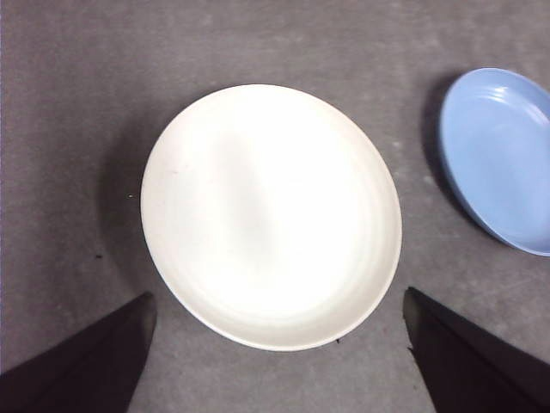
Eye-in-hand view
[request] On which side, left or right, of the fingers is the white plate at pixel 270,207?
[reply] left
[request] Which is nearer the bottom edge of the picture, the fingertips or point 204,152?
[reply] the fingertips
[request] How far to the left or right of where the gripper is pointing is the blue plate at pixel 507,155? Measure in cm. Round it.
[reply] right by 24 centimetres
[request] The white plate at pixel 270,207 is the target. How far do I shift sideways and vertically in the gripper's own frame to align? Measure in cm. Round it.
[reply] left by 1 centimetre and down by 4 centimetres
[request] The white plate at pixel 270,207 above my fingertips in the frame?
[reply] yes
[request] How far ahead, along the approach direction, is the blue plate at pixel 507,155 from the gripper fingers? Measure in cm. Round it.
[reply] ~30 centimetres
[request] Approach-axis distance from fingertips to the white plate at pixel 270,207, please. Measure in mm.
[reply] ~191 millimetres
